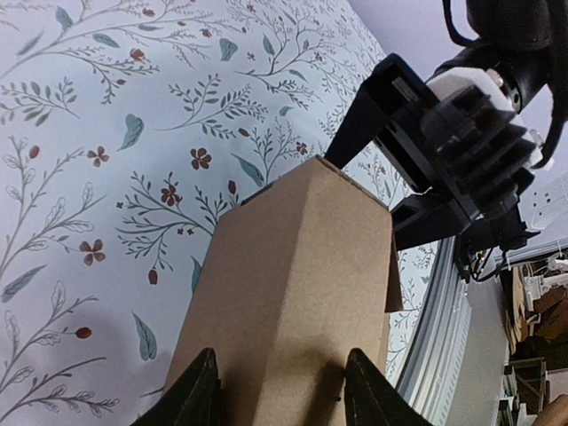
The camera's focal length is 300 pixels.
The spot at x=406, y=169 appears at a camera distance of 0.181 m.
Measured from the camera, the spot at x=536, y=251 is 0.611 m away.
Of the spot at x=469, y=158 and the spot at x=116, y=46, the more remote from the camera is the spot at x=116, y=46.
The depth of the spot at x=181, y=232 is 0.172 m.
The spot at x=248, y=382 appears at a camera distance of 0.083 m.
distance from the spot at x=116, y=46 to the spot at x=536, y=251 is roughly 0.946 m
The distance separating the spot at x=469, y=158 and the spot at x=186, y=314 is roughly 0.154 m.
